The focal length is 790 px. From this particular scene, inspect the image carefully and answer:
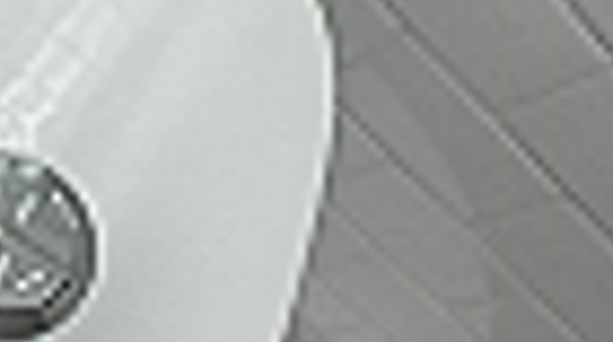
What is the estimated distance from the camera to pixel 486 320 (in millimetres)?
631

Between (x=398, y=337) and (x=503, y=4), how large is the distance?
1.178 ft

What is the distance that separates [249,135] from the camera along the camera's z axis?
0.301 m

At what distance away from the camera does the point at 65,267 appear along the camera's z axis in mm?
234

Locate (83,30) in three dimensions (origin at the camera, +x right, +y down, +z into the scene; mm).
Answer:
(-77, -48, 262)

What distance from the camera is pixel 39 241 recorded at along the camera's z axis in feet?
0.757

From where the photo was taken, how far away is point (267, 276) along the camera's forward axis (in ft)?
0.951

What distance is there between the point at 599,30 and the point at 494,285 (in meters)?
0.237

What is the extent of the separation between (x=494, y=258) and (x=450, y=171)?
8.9 cm

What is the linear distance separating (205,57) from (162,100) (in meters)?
0.030

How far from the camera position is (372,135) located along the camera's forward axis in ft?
1.705

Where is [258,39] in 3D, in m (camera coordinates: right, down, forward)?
(-0.020, -0.053, 0.319)

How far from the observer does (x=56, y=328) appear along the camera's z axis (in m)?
0.227

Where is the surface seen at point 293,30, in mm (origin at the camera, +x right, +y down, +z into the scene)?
(-6, -59, 335)

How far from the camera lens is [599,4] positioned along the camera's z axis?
1.323ft

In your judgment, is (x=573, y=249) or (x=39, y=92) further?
(x=573, y=249)

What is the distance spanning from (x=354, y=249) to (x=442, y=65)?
204 mm

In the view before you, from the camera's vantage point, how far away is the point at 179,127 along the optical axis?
10.97 inches

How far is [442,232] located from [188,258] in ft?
1.083
